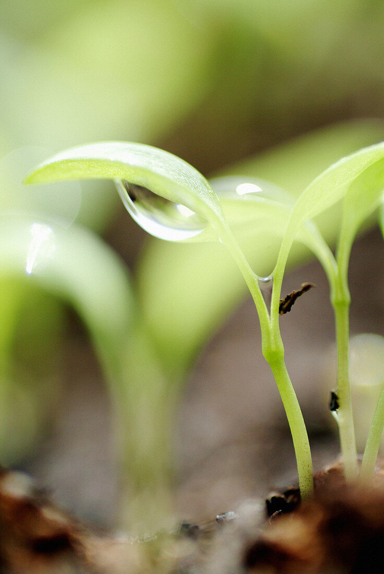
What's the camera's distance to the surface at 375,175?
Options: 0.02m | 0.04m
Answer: 0.04m
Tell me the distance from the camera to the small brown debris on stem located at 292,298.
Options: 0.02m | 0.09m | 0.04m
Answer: 0.04m
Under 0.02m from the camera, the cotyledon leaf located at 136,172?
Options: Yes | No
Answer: No
